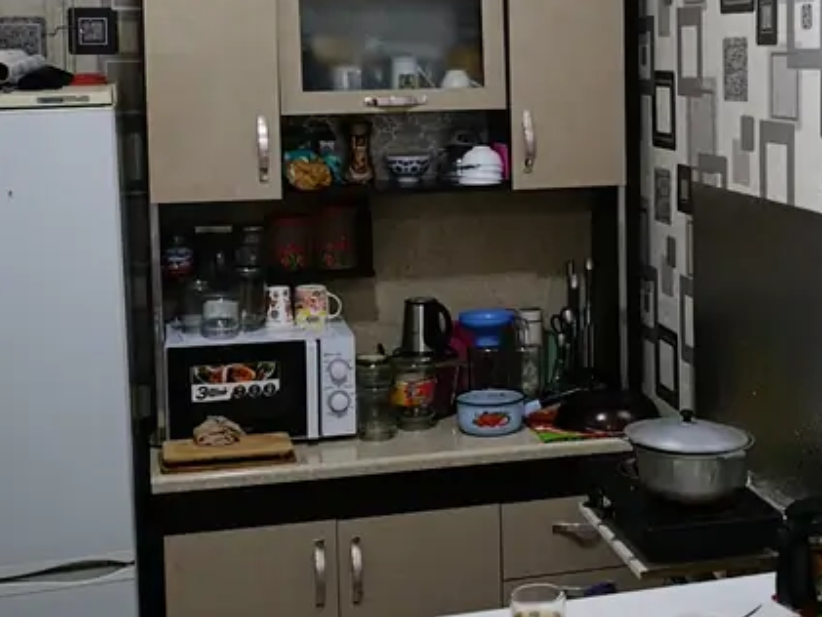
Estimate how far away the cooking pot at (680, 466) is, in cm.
312.7
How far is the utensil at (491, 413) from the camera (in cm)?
379.4
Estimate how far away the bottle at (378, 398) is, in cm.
377.7
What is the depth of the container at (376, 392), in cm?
377.7
